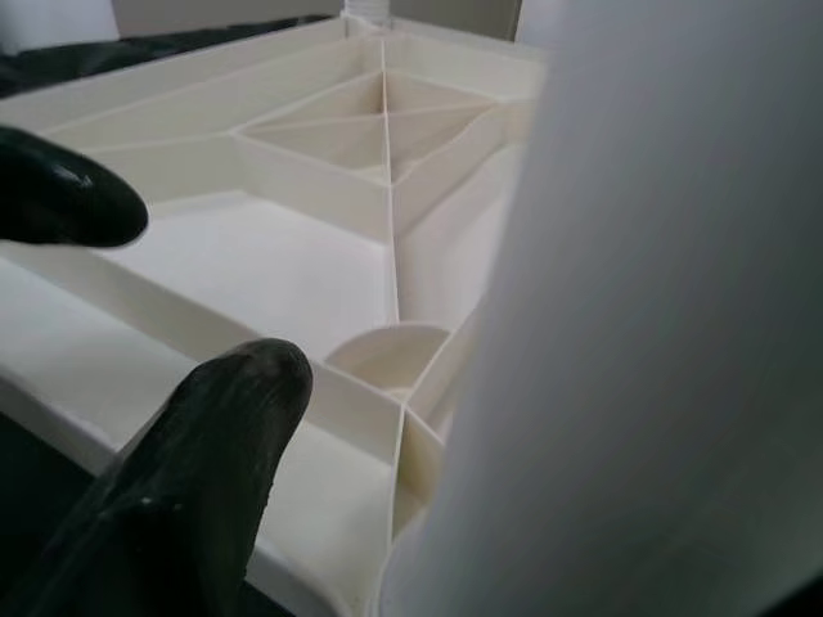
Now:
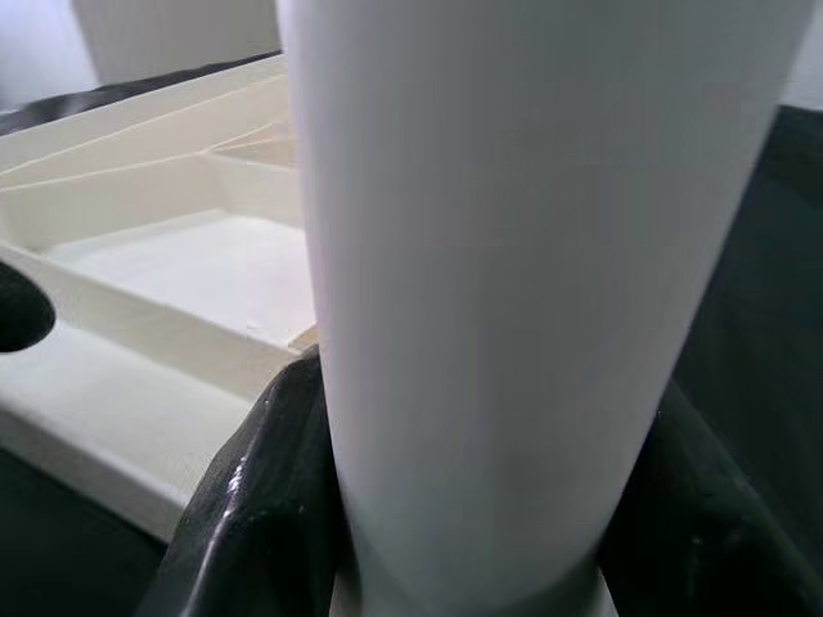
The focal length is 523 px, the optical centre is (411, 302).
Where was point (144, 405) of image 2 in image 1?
hidden
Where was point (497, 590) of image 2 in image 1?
out of view
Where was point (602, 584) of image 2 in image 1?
out of view
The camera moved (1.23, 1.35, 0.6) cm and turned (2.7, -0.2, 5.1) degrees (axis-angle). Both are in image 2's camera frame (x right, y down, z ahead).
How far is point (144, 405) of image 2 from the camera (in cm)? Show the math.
Same point in image 1: hidden, so can't triangulate
Estimated depth ≈ 15.1 cm
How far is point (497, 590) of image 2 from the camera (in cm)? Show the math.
Same point in image 1: out of view, so can't triangulate
Estimated depth ≈ 5.8 cm
